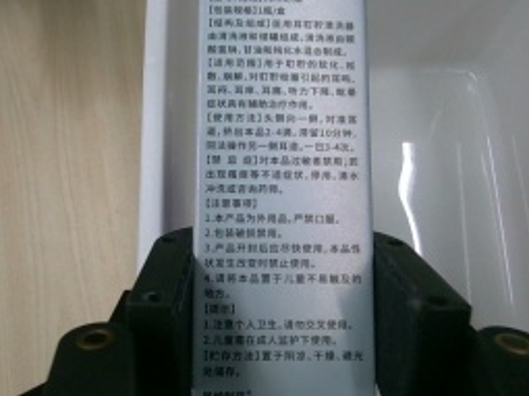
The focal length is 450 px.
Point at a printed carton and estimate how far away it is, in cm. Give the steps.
Location: (279, 189)
Endpoints: (193, 231), (369, 228)
Size in the image = √((369 - 193)² + (231 - 228)²) = 176 px
Real size ≈ 3.4 cm
Depth = focal length × real size / size in the image = 450 × 3.4 / 176 = 8.7 cm
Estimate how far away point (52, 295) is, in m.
0.272
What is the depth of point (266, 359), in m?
0.082
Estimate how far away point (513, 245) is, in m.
0.248
